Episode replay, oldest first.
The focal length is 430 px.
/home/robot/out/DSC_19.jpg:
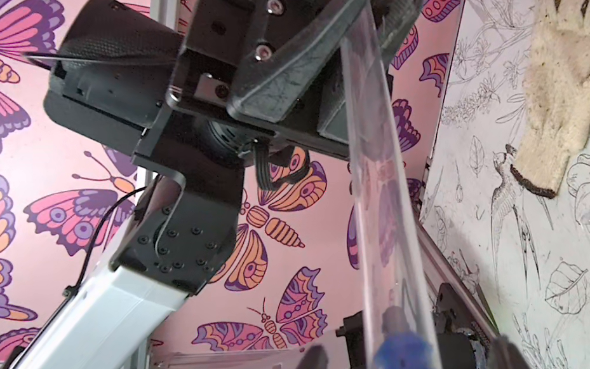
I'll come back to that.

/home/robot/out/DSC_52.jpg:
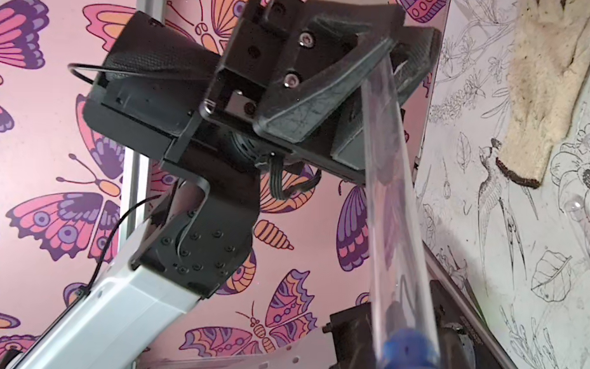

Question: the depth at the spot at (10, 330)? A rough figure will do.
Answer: 76 cm

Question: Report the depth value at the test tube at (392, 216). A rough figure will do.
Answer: 11 cm

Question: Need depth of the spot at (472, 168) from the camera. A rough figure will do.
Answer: 47 cm

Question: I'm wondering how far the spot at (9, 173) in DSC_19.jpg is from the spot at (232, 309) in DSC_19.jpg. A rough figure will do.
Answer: 36 cm

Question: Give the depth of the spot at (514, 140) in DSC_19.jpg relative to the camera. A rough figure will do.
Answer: 41 cm

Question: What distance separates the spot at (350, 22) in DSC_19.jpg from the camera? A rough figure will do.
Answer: 14 cm

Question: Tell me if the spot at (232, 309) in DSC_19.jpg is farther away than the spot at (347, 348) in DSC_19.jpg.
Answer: yes

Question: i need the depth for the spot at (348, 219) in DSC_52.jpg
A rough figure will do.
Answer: 76 cm

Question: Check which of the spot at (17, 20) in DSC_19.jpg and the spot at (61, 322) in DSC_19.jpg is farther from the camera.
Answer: the spot at (17, 20) in DSC_19.jpg

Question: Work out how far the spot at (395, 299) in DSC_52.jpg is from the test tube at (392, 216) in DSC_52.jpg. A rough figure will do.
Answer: 2 cm

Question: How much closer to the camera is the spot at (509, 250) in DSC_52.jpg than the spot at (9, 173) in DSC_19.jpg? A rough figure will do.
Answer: 29 cm

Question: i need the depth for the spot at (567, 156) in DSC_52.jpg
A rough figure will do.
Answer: 32 cm

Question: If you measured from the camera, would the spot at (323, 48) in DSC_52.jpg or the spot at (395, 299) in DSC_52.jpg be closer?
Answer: the spot at (395, 299) in DSC_52.jpg

